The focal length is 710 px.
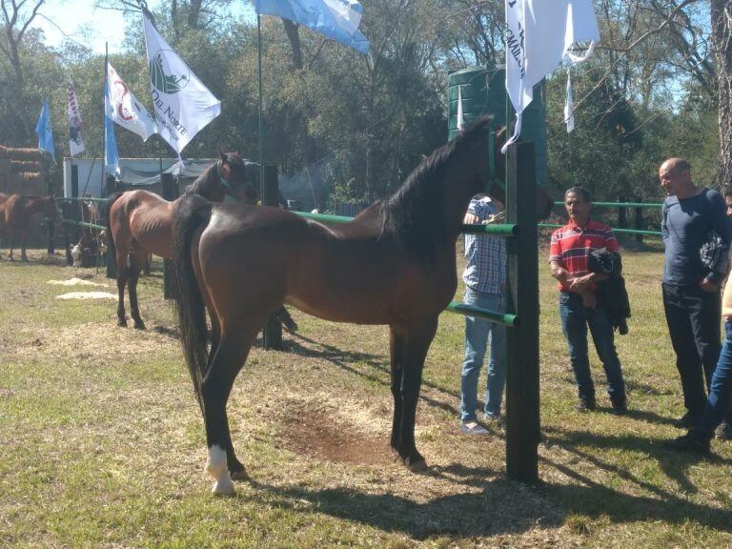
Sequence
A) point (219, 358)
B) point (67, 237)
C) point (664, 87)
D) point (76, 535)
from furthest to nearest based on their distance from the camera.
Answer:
1. point (664, 87)
2. point (67, 237)
3. point (219, 358)
4. point (76, 535)

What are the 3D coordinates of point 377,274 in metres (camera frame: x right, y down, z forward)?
(0.07, 0.00, 4.25)

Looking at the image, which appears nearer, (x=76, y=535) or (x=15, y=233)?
(x=76, y=535)

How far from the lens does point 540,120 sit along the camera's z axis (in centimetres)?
1315

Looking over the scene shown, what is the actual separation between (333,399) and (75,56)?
4298cm

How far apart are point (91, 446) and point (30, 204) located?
49.6 feet

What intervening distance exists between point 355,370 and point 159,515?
3.45 m

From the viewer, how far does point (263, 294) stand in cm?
403

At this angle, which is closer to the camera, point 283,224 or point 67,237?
point 283,224

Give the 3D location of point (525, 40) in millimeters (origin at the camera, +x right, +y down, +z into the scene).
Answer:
(843, -1235, 3746)

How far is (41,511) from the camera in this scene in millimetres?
3646

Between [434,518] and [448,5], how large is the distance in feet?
83.8

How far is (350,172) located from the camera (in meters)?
28.0

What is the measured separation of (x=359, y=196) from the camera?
28.1 metres

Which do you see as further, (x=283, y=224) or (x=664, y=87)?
(x=664, y=87)

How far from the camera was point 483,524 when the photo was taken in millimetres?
3549

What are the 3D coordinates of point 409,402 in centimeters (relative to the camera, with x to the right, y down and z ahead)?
(27, 80, 444)

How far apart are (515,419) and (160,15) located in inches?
1384

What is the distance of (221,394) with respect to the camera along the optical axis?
160 inches

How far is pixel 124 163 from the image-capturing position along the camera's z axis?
72.1ft

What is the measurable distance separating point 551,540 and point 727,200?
4.47m

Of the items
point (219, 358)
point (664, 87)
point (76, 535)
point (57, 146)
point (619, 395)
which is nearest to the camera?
point (76, 535)

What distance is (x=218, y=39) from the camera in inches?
1254
